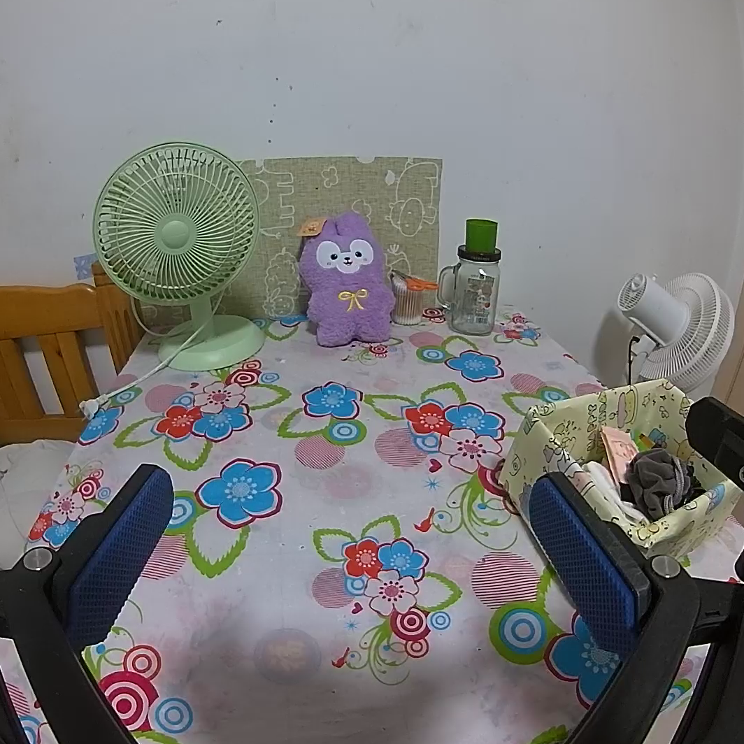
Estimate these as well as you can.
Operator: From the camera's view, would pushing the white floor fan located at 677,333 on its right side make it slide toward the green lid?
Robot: yes
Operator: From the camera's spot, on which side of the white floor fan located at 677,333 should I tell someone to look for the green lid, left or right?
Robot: left
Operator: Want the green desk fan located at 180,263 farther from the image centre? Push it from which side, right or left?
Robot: right
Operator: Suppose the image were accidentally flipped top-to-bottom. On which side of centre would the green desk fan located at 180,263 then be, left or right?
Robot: left
